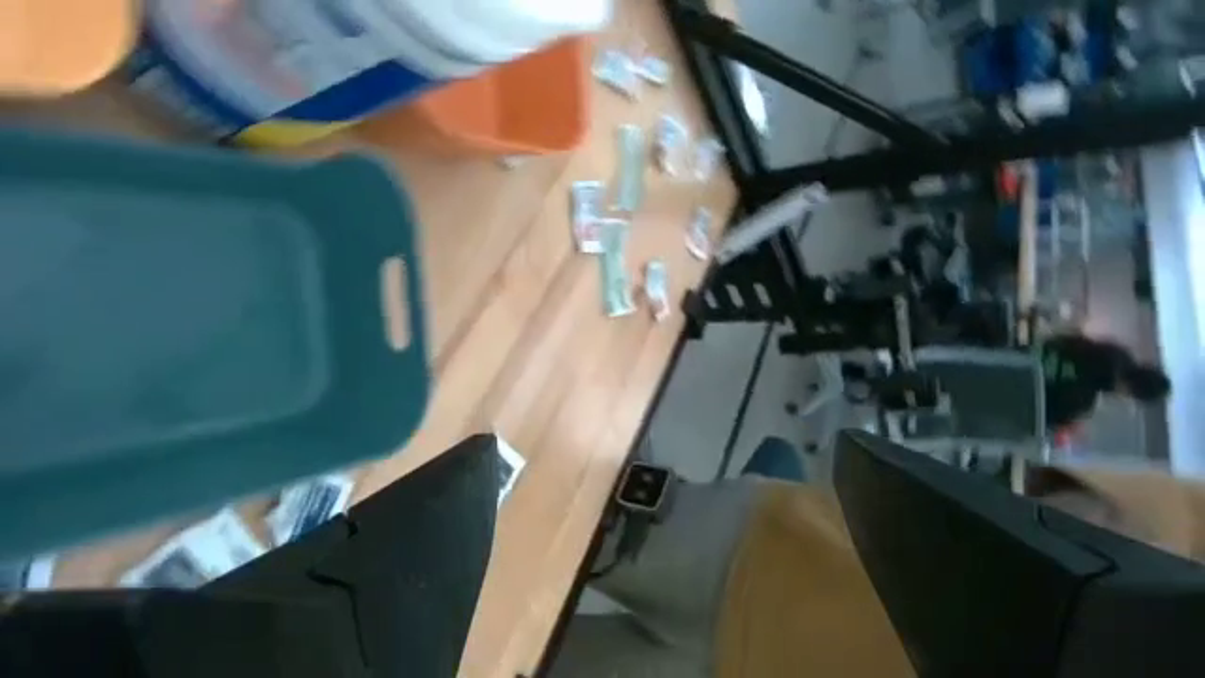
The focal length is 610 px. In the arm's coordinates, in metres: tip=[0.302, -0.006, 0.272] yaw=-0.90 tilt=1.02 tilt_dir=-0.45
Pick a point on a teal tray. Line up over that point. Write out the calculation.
Teal tray: at (189, 300)
Where the gripper would land: (127, 401)
Offset right in the image: about 0.022 m
Offset up in the image: about 0.046 m
Image right, in the arm's axes = (cos(yaw), sin(yaw)) = (cos(-0.90), sin(-0.90)) = (0.622, -0.783)
Image up, in the arm's axes = (-sin(yaw), cos(yaw)) = (0.783, 0.622)
Move = offset right * image right + offset up * image up = 0.022 * (0.622, -0.783) + 0.046 * (0.783, 0.622) = (0.050, 0.011) m
Goal = tip + move = (0.302, -0.006) + (0.050, 0.011) = (0.352, 0.005) m
Distance to move = sqrt(0.050^2 + 0.011^2) = 0.051 m
Lined up to begin with (within 0.02 m)? 0.051 >= 0.02, so no
